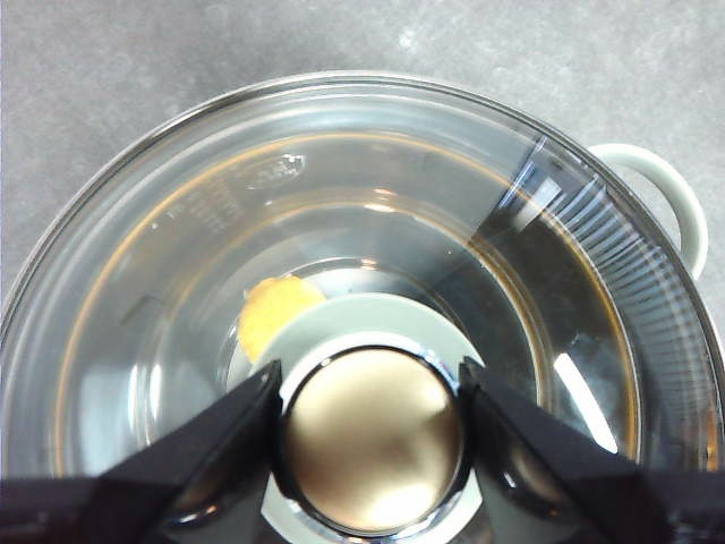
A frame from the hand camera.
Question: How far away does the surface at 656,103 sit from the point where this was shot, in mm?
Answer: Roughly 343 mm.

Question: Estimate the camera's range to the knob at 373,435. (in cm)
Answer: 10.4 cm or so.

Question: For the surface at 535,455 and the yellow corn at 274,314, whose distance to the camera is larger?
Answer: The yellow corn at 274,314 sits farther back.

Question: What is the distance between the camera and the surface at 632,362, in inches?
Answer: Its depth is about 7.2 in.

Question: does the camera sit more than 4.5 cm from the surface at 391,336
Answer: Yes

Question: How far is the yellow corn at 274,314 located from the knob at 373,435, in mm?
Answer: I get 89 mm.

